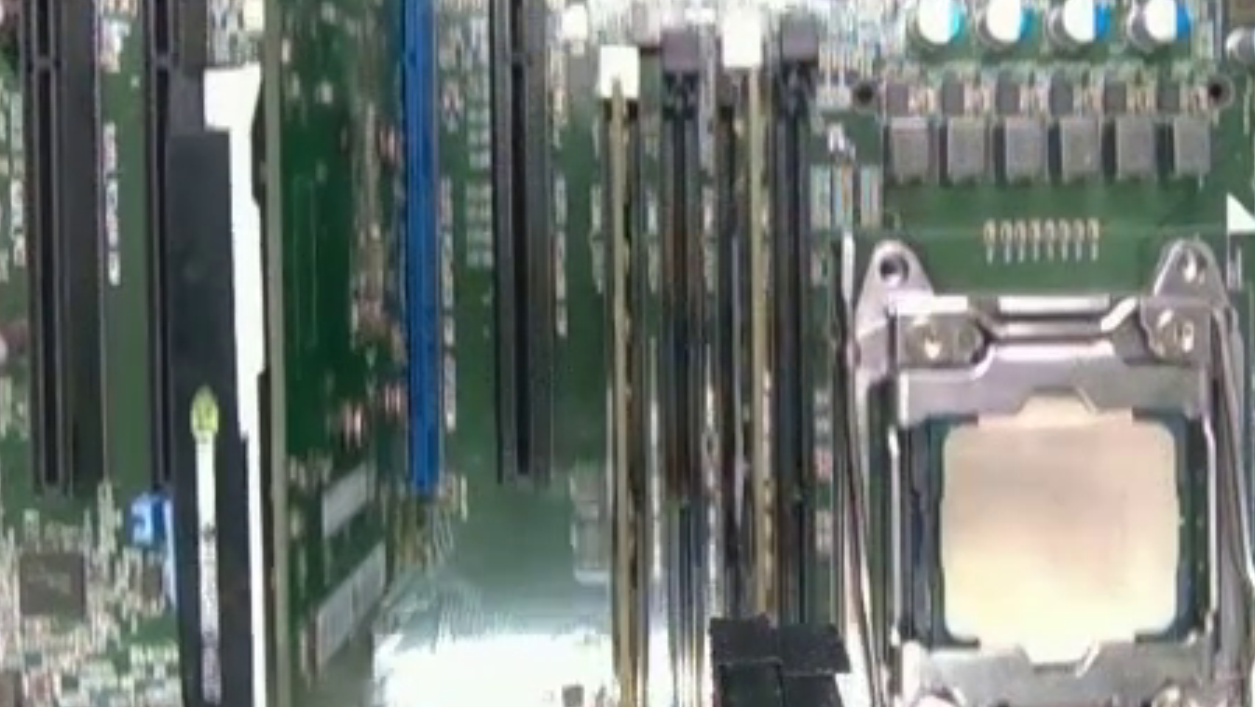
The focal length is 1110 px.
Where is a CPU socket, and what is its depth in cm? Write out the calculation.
Location: (1057, 588)
Edges: (853, 512), (1248, 512)
Size in the image = 1248 - 853 = 395 px
Real size ~ 7.4 cm
Depth = focal length * real size / size in the image = 1110 * 7.4 / 395 = 20.8 cm
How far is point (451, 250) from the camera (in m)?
0.202
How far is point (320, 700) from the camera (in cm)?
14.9
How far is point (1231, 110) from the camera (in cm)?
20.7
